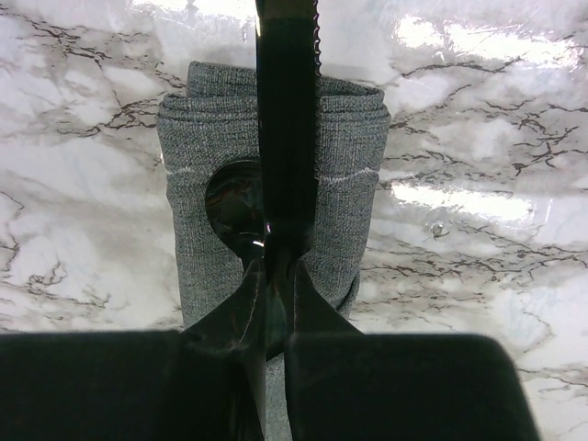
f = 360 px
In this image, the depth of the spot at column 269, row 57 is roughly 3.8 in.
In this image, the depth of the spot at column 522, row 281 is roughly 6.9 in.
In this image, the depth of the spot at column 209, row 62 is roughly 5.7 in.
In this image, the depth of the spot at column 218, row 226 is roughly 6.0 in.
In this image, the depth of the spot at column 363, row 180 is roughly 5.2 in.
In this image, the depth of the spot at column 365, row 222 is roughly 5.7 in.
